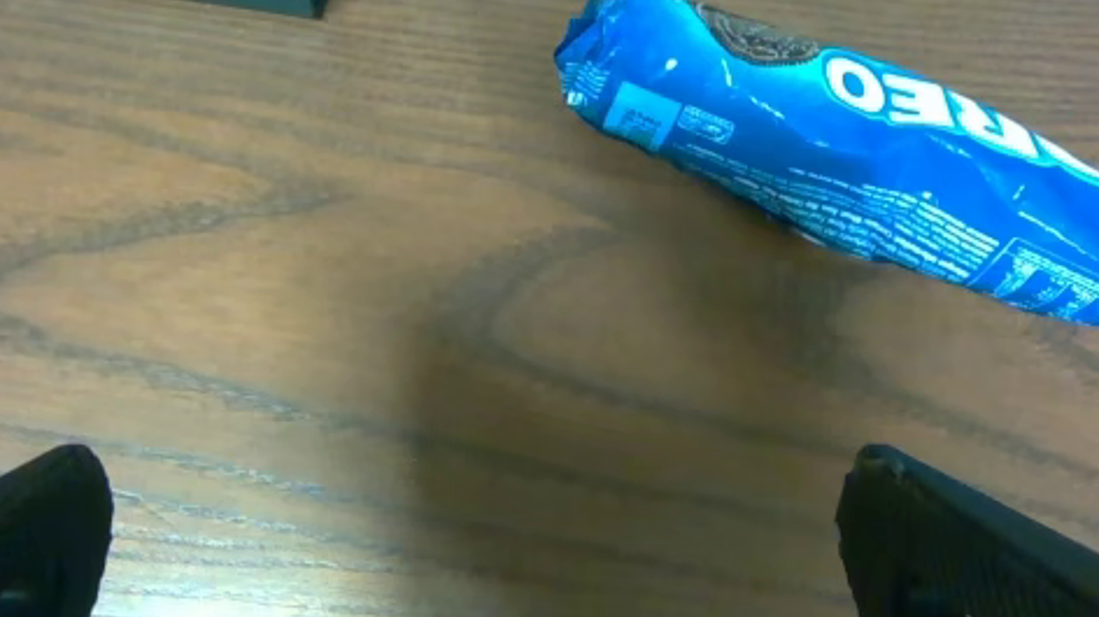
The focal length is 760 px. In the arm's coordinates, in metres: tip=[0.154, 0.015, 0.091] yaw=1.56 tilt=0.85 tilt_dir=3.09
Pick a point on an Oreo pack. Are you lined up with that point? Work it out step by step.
Oreo pack: at (897, 164)
Spot straight below the gripper: (454, 535)
Gap right in the picture ~ 0.111 m
Gap up in the picture ~ 0.086 m
Picture right, in the arm's axes = (cos(yaw), sin(yaw)) = (cos(1.56), sin(1.56)) = (0.011, 1.000)
Picture up, in the arm's axes = (-sin(yaw), cos(yaw)) = (-1.000, 0.011)
Move = gap right * picture right + gap up * picture up = 0.111 * (0.011, 1.000) + 0.086 * (-1.000, 0.011) = (-0.085, 0.112) m
New position = tip + move = (0.154, 0.015) + (-0.085, 0.112) = (0.069, 0.127) m
Distance to move = sqrt((-0.085)**2 + 0.112**2) = 0.141 m
Lined up (within 0.02 m)? 0.141 >= 0.02, so no
